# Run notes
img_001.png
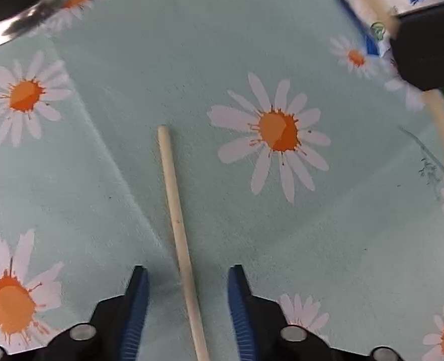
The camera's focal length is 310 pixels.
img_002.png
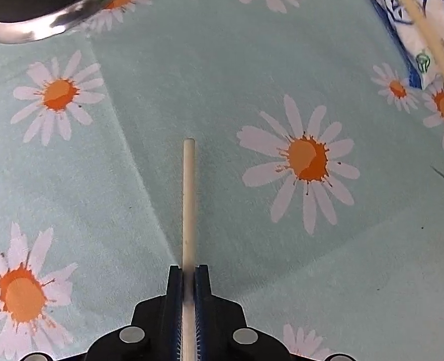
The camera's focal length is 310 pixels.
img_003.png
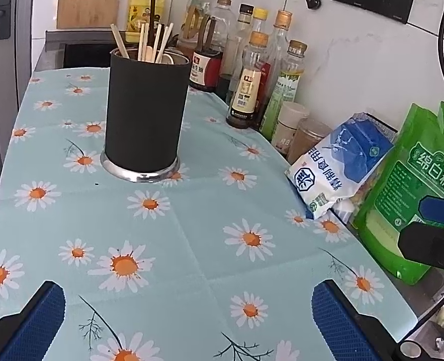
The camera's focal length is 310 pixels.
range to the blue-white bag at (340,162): 45 cm
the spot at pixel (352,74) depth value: 48 cm
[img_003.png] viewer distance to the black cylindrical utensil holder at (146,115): 37 cm
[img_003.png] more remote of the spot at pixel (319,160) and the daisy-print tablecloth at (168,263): the spot at pixel (319,160)
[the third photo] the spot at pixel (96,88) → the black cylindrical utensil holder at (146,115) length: 39 cm
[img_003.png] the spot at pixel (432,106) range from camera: 36 cm
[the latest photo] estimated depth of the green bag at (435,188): 34 cm
